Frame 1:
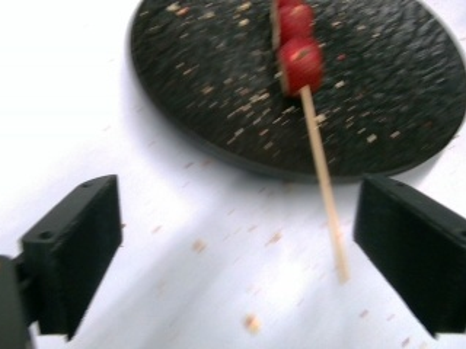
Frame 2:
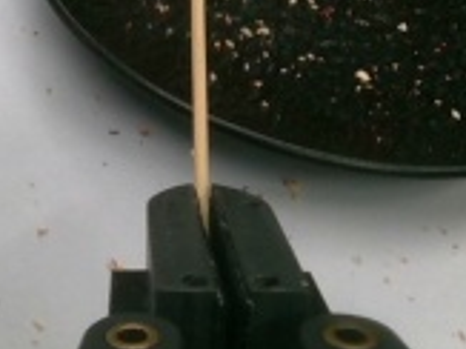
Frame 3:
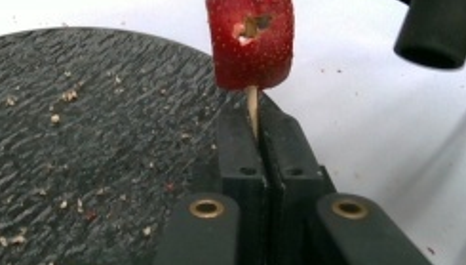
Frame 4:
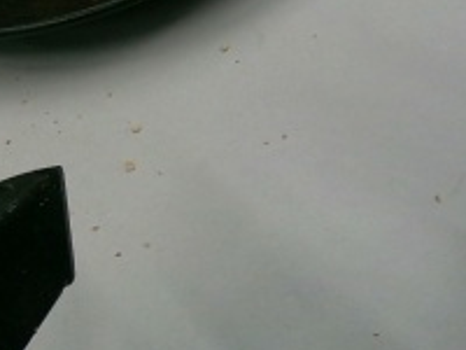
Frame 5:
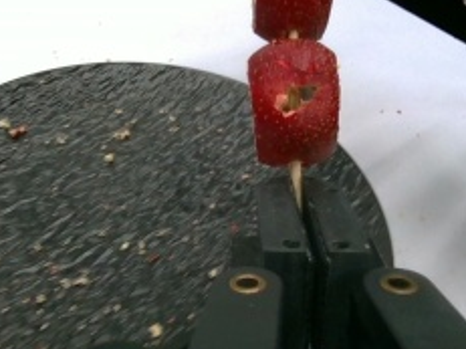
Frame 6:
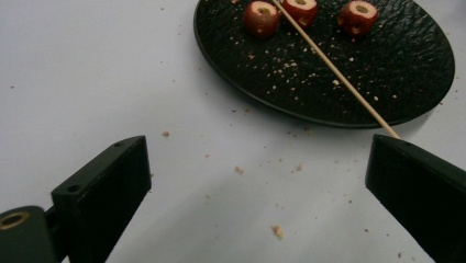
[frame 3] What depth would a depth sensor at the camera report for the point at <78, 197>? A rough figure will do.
183 mm.
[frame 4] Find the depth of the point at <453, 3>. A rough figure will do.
155 mm.
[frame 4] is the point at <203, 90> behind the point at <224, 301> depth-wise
Yes.
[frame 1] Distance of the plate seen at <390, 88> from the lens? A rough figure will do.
204 mm.
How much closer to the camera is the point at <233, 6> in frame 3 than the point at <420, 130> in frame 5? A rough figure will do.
215 mm.
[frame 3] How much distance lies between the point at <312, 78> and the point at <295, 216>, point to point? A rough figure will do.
243 mm.
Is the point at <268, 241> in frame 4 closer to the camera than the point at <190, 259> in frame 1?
Yes.
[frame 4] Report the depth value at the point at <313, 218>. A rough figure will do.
127 mm.
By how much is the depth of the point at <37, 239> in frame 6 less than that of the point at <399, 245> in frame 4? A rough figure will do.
70 mm.
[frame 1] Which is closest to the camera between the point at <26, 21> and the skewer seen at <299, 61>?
The skewer seen at <299, 61>.
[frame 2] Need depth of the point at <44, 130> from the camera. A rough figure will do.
176 mm.
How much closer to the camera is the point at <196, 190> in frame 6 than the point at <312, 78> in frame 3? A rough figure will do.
169 mm.
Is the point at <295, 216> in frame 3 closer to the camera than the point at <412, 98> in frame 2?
Yes.
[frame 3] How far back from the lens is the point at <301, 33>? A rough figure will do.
358 mm.
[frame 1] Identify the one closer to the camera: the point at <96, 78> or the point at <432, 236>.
The point at <432, 236>.
